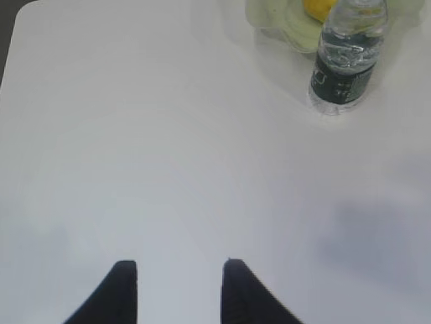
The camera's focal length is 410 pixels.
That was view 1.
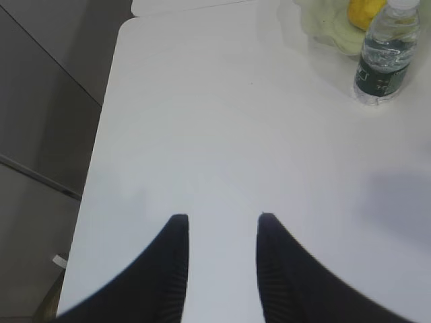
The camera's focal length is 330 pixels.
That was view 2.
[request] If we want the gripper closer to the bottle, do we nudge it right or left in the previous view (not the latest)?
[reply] right
